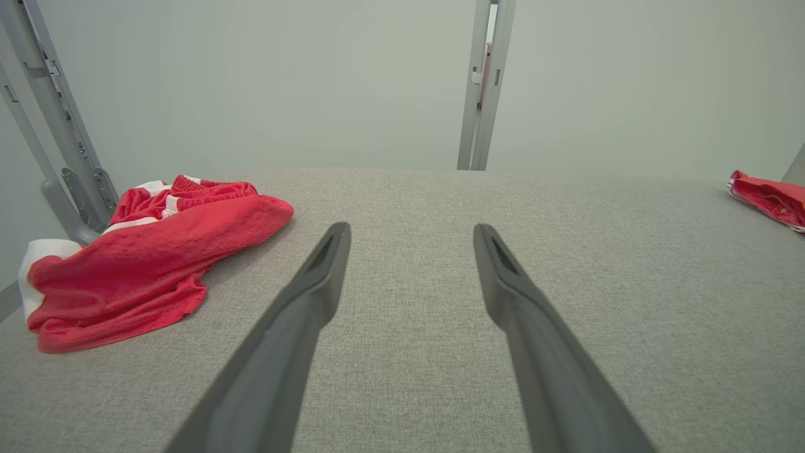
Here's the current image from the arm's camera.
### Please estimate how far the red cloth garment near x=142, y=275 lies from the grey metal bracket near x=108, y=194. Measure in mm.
928mm.

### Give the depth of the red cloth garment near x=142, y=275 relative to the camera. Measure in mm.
223mm.

